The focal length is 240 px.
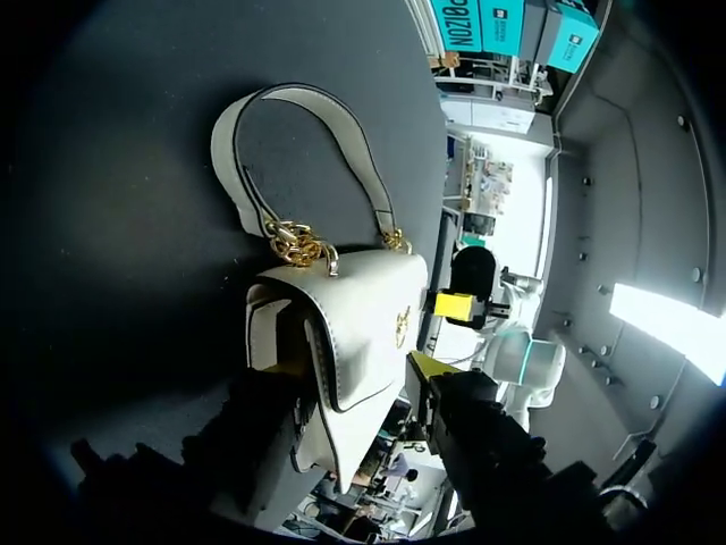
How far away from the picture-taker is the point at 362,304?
0.117 metres

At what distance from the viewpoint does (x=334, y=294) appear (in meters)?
0.099

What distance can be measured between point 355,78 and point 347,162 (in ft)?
0.236

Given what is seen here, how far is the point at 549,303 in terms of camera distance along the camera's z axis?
4049 millimetres

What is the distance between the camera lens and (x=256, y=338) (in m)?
0.098

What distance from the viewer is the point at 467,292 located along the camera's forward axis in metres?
0.316

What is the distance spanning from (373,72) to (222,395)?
0.260 m

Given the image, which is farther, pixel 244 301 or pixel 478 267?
pixel 478 267

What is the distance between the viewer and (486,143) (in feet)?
13.280

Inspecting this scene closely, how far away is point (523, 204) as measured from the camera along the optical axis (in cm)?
421.6

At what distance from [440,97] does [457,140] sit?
4.752 ft

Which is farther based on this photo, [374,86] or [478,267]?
[478,267]

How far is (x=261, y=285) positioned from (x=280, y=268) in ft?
0.045

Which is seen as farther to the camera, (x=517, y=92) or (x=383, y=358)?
(x=517, y=92)

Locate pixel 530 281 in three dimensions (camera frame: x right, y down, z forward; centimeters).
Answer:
(103.4, 6.5, 122.2)

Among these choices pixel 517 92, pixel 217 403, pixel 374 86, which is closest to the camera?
pixel 217 403

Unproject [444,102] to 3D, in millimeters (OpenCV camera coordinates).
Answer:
(1312, -2699, 3018)

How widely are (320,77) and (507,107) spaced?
424.3cm

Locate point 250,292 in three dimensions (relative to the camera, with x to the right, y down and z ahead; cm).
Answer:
(-4.8, 0.9, 9.4)

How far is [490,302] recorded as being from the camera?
28.8cm

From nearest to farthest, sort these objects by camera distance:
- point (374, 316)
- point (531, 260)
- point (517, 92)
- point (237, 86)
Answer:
point (237, 86) < point (374, 316) < point (517, 92) < point (531, 260)

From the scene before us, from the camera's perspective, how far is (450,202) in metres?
4.478

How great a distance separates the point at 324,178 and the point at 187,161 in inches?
3.52
